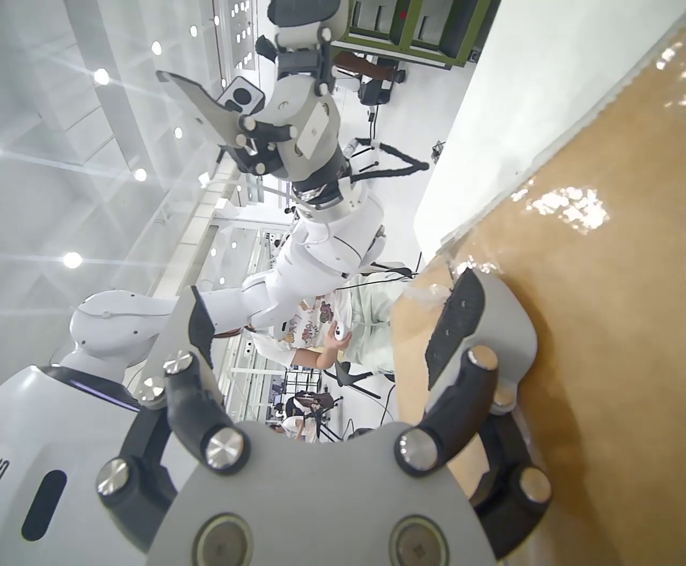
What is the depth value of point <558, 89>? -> 8.3 inches
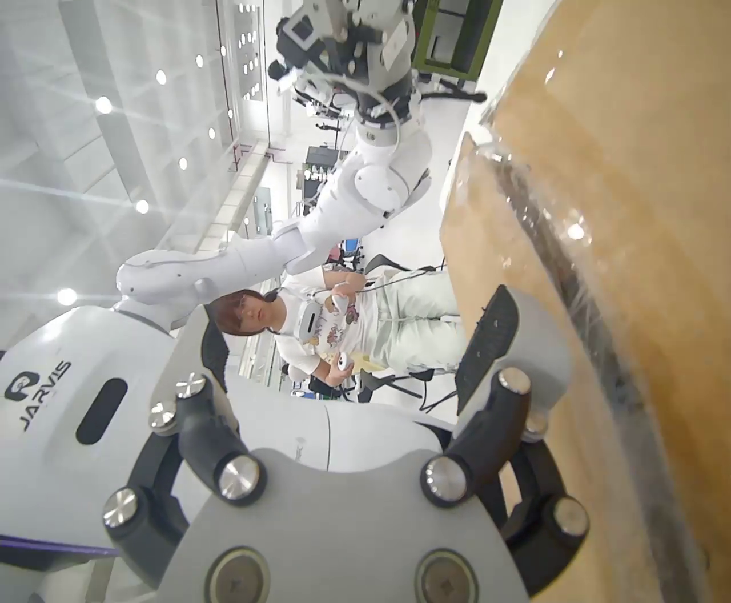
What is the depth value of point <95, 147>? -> 125.2 inches
